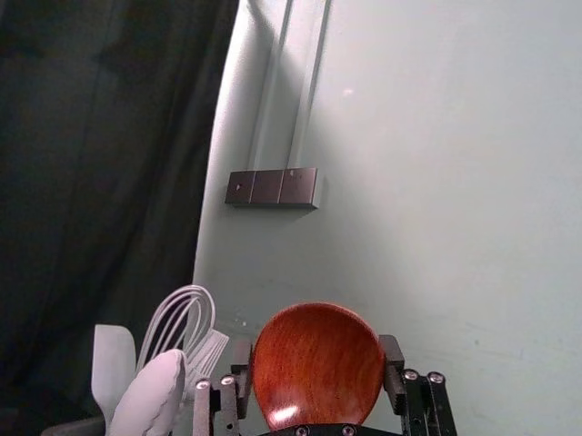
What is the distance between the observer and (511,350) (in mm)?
577

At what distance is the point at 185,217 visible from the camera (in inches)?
36.43

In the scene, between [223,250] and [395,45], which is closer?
[395,45]

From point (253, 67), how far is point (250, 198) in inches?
16.02

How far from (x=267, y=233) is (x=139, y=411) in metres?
0.679

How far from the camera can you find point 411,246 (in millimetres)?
699

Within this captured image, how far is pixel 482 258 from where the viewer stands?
0.630 metres

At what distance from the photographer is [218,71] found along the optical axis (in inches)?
40.27

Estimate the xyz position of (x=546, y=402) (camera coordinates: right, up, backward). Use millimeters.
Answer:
(389, -280, -540)

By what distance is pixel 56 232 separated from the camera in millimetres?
742

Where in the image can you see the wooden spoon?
(318, 362)

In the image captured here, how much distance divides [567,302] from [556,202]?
16.5cm

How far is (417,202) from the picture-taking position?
71.2 centimetres

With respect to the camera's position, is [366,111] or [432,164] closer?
[432,164]

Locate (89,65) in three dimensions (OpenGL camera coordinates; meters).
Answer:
(-0.443, 0.338, -0.783)

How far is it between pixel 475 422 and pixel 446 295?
0.677ft

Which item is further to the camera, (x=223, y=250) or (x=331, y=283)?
(x=223, y=250)

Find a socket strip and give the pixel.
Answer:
(274,187)

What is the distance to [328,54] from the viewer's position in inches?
35.98
